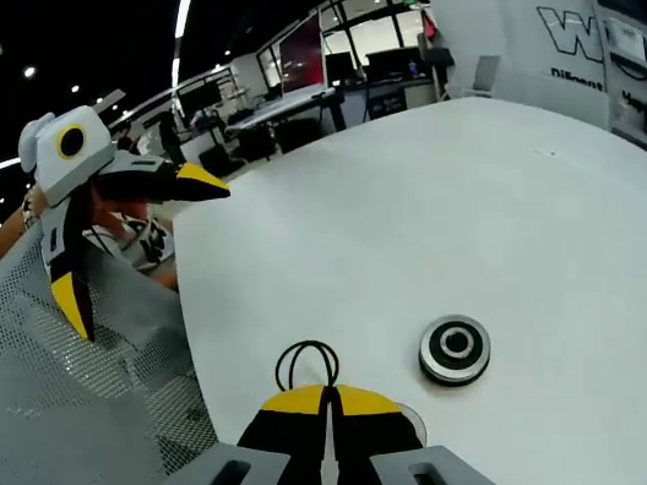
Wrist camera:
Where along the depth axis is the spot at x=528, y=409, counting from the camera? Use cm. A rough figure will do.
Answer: 9 cm.
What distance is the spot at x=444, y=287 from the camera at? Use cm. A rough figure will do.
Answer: 18 cm.
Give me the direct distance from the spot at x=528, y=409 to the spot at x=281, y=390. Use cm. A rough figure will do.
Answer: 15 cm.
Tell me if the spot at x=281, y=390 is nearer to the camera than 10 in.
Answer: Yes.
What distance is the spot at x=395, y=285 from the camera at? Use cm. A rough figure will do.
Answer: 19 cm.
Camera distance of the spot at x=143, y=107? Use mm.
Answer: 3986 mm.
